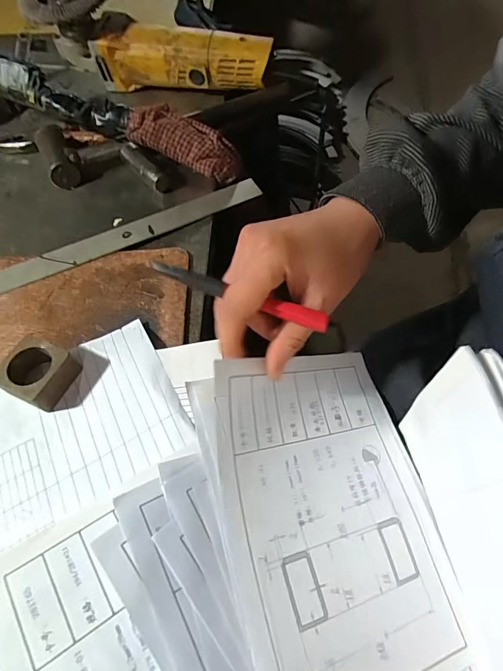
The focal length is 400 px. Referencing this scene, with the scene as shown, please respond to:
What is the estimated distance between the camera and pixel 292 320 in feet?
0.822

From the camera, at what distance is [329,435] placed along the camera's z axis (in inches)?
11.28

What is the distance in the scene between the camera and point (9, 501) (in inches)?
10.32

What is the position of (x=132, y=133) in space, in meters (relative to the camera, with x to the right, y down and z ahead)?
(-0.118, -0.201, 0.407)

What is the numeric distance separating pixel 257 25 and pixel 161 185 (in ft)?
5.716

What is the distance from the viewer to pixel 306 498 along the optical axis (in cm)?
25.9

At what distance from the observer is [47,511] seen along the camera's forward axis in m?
0.255

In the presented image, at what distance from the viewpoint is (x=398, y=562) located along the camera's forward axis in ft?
0.844

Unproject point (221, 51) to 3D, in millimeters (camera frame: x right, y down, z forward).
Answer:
(-33, -321, 458)

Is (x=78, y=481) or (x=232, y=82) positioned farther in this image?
(x=232, y=82)

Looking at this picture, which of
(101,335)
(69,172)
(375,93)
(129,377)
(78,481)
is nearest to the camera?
(78,481)

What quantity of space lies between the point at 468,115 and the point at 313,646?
0.350 metres

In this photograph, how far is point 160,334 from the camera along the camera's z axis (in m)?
0.333

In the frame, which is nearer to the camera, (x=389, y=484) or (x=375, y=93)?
(x=389, y=484)

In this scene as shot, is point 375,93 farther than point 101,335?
Yes

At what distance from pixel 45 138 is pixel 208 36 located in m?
0.216

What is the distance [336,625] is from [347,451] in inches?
4.04

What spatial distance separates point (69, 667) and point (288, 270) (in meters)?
0.229

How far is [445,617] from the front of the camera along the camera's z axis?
0.250 m

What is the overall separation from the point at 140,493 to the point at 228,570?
0.065 metres

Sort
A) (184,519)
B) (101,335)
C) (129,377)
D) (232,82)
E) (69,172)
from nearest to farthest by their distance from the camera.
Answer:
1. (184,519)
2. (129,377)
3. (101,335)
4. (69,172)
5. (232,82)

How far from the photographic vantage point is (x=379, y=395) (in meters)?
0.319

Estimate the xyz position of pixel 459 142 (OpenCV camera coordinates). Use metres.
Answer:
(0.144, -0.133, 0.273)
